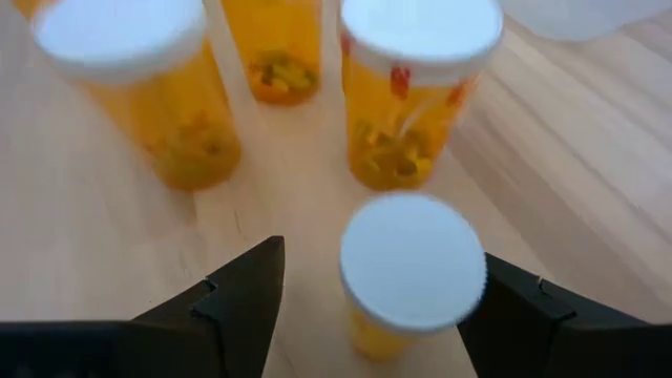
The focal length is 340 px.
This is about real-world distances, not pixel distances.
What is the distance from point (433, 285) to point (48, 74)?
22.8 centimetres

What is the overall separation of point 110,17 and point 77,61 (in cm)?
1.9

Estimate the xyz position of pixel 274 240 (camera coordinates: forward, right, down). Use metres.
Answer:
(0.101, -0.018, 0.015)

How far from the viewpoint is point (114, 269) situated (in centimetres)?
12.4

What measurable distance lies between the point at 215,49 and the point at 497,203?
17.0 centimetres

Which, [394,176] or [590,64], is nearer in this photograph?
[394,176]

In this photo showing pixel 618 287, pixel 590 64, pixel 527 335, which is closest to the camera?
pixel 527 335

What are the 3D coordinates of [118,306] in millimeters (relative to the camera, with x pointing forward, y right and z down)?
(117, -76, 40)

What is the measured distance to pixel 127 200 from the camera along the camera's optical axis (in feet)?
0.46

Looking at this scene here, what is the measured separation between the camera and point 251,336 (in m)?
0.07

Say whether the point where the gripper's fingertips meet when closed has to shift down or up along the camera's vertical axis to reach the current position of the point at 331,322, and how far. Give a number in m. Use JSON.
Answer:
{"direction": "down", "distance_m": 0.026}

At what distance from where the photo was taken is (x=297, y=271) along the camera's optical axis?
123mm

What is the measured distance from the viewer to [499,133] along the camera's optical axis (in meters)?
0.16

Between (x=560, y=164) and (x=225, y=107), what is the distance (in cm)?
14.4

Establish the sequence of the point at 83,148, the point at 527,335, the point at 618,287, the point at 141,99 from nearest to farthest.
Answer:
the point at 527,335 < the point at 141,99 < the point at 618,287 < the point at 83,148

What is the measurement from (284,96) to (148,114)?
0.235 ft

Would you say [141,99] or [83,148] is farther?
[83,148]

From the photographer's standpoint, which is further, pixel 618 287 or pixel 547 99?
pixel 547 99

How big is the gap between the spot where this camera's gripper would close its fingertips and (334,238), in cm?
2.4

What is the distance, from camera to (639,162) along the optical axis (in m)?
0.15

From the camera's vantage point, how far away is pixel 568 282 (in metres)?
0.12

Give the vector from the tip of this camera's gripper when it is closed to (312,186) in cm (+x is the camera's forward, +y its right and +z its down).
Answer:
(3.4, -2.0, -2.1)

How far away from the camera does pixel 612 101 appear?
0.553ft

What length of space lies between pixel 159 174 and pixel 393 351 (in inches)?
4.27

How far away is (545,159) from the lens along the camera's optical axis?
0.15 m

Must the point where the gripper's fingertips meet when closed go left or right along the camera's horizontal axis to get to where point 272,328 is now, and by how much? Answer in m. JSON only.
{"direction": "left", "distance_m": 0.028}

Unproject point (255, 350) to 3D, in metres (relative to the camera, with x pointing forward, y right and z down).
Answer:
(0.078, -0.018, 0.037)
